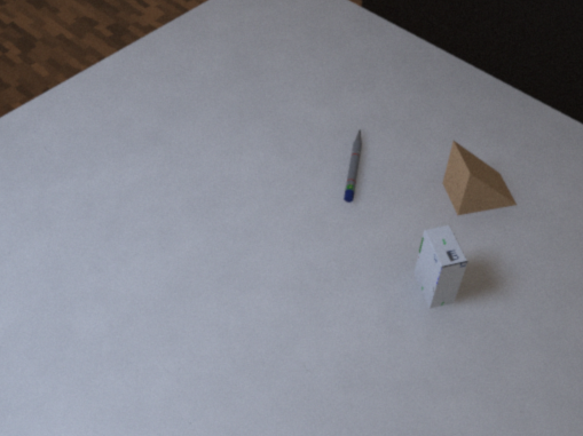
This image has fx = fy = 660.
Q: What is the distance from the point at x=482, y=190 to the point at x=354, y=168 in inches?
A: ~7.0 in
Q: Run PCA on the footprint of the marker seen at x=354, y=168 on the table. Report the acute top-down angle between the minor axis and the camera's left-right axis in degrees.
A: ~11°
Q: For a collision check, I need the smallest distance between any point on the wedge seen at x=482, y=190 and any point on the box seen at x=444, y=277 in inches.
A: ~3.7 in
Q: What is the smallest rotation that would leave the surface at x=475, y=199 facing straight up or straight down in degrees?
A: ~90°
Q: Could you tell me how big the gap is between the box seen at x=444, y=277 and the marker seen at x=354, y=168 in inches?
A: ~5.4 in
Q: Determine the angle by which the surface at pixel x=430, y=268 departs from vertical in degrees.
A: ~0°
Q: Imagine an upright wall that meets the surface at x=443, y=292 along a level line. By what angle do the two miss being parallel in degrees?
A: ~0°
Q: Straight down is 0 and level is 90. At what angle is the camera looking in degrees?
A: ~40°
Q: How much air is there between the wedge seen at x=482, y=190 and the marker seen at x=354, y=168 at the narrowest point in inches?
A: ~4.7 in
